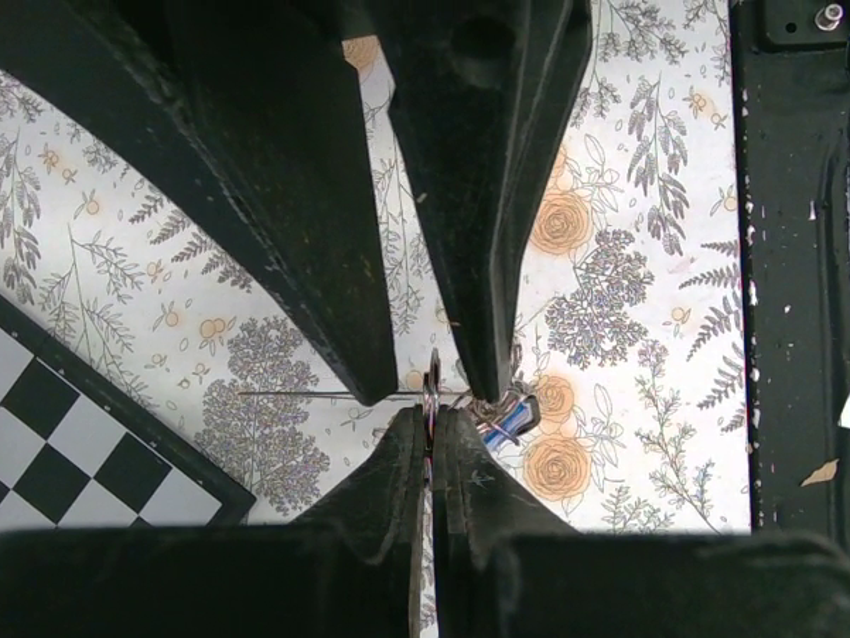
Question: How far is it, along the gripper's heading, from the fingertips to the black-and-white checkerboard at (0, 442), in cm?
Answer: 10.5

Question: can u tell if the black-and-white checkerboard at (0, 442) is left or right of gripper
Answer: left

